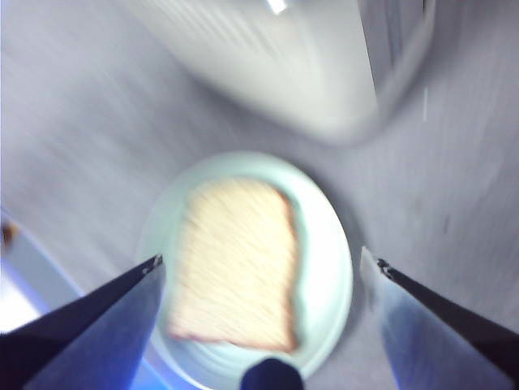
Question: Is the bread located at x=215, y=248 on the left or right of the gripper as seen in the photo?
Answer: left

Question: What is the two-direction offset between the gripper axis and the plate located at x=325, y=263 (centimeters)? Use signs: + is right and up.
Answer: [+5.1, -9.7]

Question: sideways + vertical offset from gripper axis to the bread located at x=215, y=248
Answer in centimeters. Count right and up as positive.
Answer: [-4.8, -9.9]

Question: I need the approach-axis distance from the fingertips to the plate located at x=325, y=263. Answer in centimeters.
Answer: 16.7

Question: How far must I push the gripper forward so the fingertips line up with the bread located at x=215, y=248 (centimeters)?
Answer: 19.7

